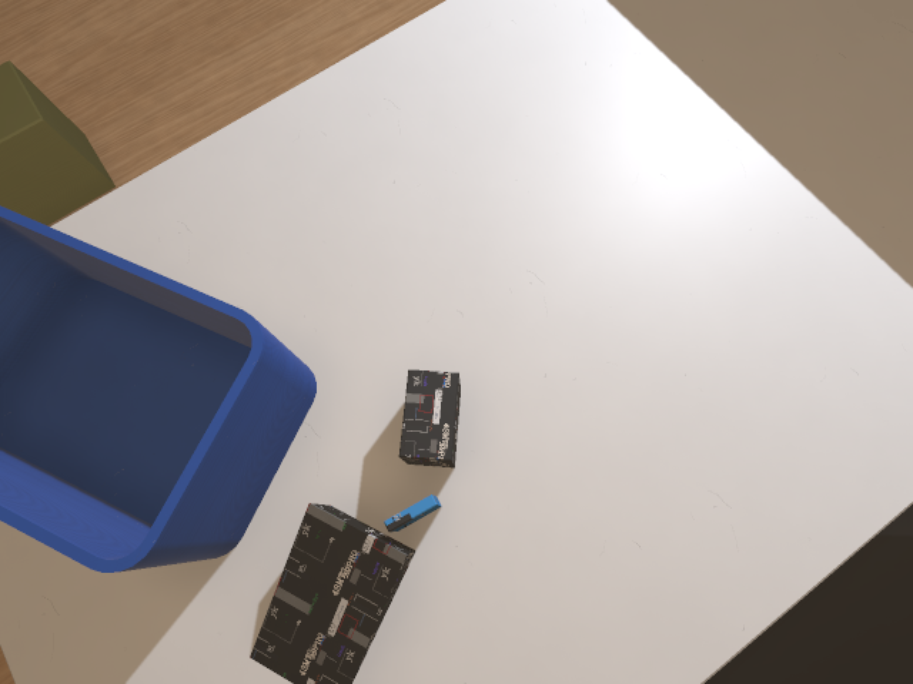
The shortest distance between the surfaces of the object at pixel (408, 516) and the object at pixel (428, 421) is 2.2cm.
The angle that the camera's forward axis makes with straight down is 18 deg.
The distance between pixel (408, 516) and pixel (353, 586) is 5.8cm.
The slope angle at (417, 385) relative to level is 0 deg.
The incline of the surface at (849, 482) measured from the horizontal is 0 deg.
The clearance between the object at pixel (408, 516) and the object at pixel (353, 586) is 0.6cm.
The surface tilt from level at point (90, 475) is 0 deg.
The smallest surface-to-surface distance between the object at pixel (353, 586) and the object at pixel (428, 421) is 5.3cm.
